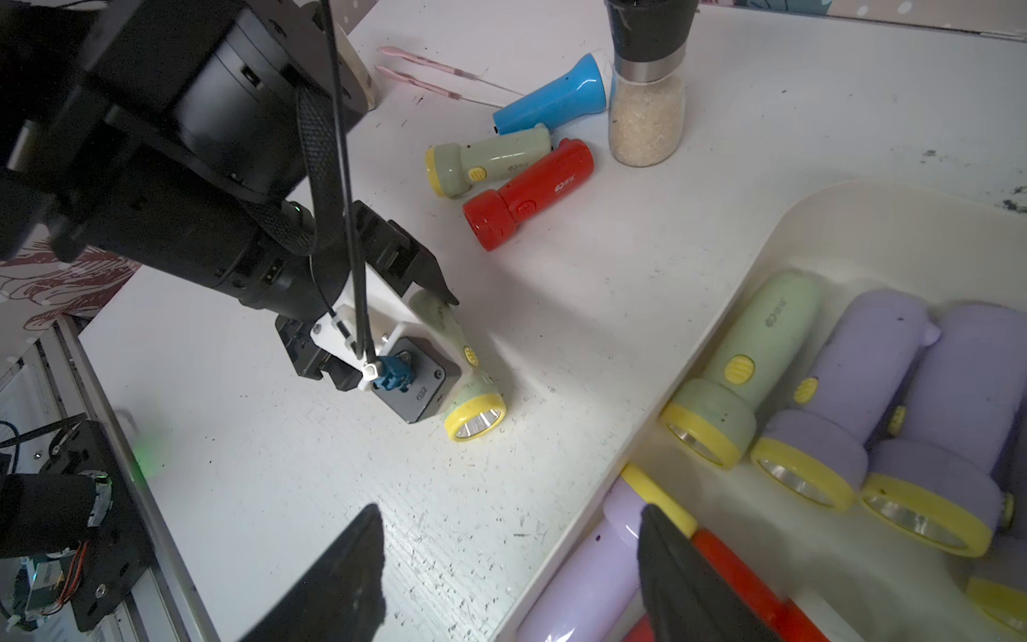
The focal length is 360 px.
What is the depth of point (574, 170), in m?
0.314
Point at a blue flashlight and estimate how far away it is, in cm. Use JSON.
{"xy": [550, 100], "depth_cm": 34.2}
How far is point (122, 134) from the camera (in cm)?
12.9
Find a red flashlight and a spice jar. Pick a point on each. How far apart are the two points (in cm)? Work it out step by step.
Red flashlight: pixel (534, 190), depth ≈ 31.1 cm
Spice jar: pixel (644, 122), depth ≈ 28.9 cm
Offset in the image plane ≈ 9.7 cm
Depth offset = 31.1 − 28.9 = 2.2 cm
Total distance = √(offset in the image plane² + depth offset²) = √(9.7² + 2.2²) = 9.9 cm
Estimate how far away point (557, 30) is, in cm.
43.2
